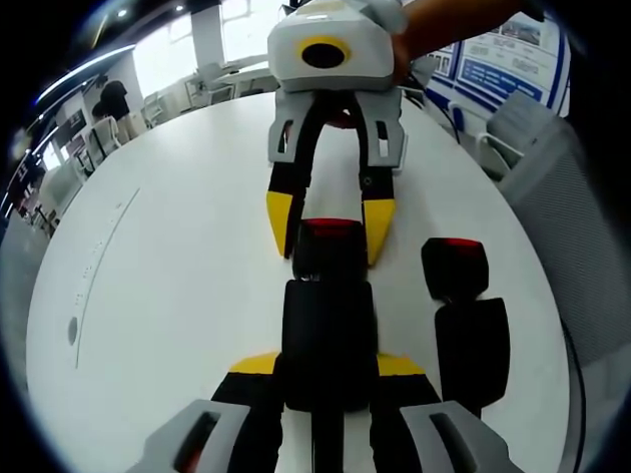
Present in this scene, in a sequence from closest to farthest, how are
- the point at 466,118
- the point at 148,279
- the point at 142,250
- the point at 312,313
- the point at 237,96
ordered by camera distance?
1. the point at 312,313
2. the point at 148,279
3. the point at 142,250
4. the point at 466,118
5. the point at 237,96

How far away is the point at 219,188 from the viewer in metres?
0.224

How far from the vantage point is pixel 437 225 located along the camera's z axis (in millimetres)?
177

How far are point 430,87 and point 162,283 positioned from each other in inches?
110.01

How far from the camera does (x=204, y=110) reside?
19.37 inches

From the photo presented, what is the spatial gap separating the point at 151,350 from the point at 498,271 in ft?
1.024

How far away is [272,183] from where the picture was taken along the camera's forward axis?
0.149m

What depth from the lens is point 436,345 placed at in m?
0.113

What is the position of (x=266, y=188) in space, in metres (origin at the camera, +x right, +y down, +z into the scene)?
(-0.051, -0.051, 0.216)

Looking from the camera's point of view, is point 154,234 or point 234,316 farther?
point 154,234

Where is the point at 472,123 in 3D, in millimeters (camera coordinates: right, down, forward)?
(1405, -1072, 1334)

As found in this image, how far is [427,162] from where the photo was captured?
24.6 centimetres

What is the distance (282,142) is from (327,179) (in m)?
0.083

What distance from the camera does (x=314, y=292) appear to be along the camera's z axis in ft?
0.378

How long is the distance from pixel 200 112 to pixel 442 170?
63.3 centimetres

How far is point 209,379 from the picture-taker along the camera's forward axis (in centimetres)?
10.5

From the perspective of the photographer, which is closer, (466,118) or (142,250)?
(142,250)

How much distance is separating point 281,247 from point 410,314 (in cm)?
10.5

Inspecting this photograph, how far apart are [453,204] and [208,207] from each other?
26.4 cm

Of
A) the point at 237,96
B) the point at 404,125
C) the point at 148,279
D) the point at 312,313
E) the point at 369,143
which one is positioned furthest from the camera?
the point at 237,96

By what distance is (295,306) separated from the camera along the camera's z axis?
0.112 meters

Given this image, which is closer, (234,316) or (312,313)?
(312,313)

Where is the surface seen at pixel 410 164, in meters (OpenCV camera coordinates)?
(0.119, -0.093, 0.240)
